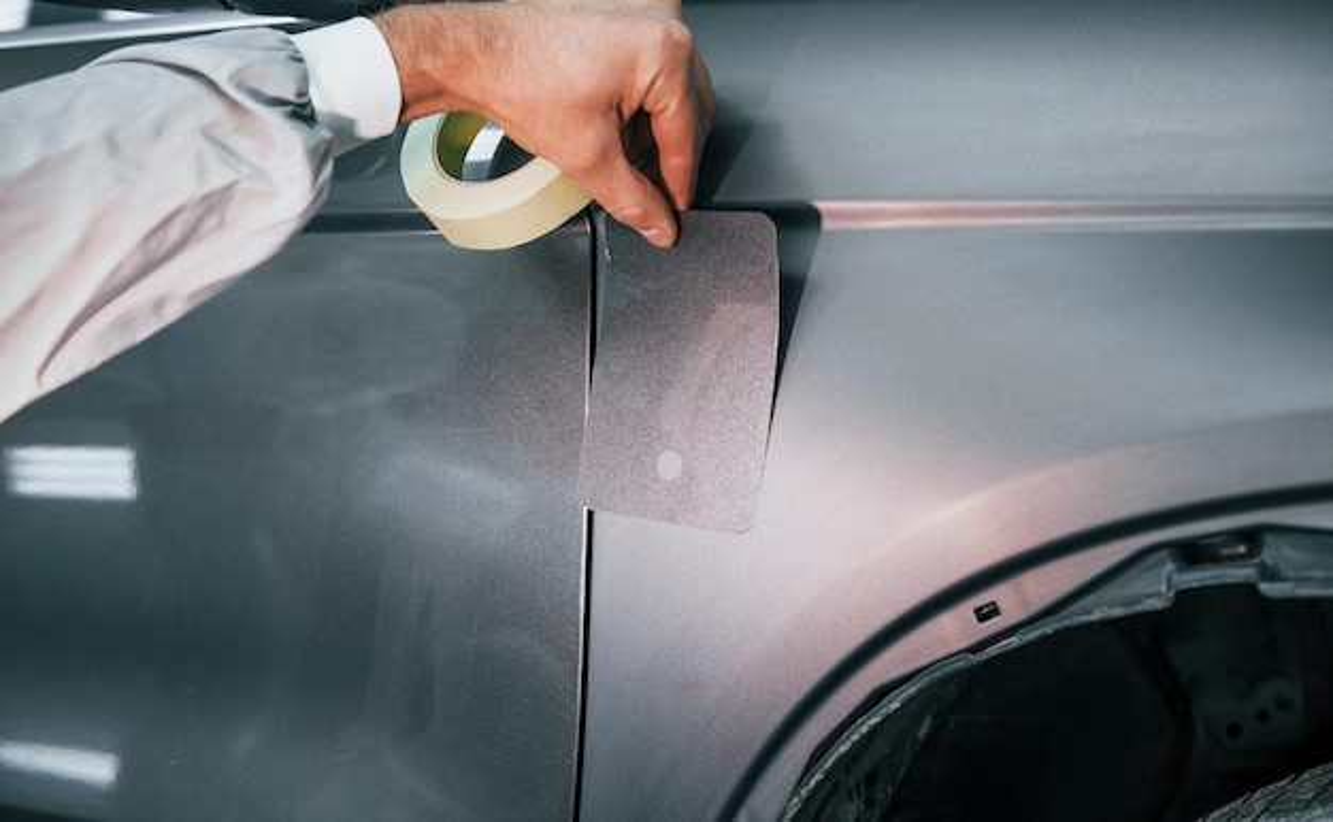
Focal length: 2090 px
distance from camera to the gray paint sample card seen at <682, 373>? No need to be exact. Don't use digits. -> One hundred two centimetres.
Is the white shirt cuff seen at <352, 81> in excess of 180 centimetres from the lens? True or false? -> False.
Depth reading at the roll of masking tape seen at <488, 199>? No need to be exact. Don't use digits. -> One hundred one centimetres.
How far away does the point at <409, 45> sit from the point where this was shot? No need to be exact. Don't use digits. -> One hundred centimetres.
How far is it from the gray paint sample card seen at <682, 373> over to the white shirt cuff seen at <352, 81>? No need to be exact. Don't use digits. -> Twenty-one centimetres.
